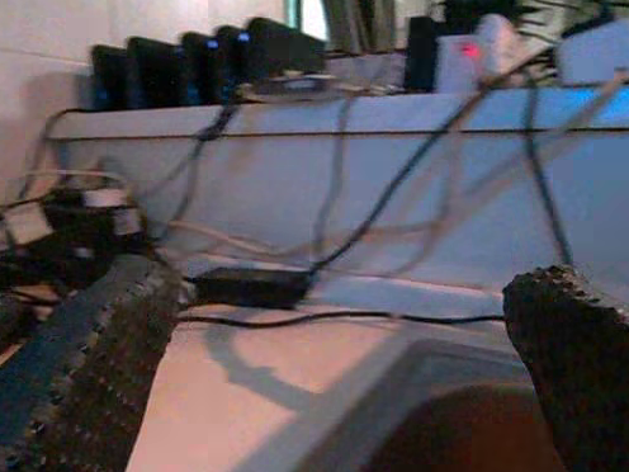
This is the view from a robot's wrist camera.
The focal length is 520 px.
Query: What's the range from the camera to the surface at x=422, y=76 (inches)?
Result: roughly 21.5 in
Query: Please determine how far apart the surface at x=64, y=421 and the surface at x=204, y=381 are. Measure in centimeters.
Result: roughly 37.4 cm
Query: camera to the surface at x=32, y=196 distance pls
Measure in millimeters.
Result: roughly 744 mm
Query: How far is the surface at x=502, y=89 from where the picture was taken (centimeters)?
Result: roughly 45.3 cm
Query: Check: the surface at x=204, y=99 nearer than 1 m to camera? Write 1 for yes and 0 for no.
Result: 1
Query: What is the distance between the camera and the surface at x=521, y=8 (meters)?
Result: roughly 0.486 m
